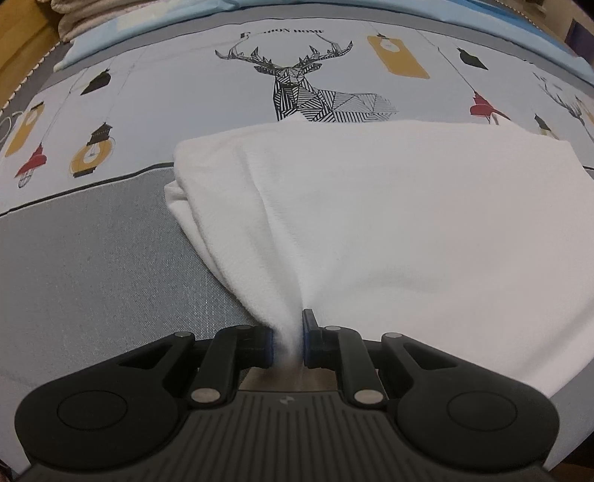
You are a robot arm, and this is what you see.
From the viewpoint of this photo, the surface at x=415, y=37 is 350 mm away.
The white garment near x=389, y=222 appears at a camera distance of 182 mm.
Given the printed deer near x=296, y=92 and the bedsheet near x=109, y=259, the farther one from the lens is the printed deer.
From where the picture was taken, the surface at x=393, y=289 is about 168 mm away.
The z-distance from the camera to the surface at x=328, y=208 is 181 mm.
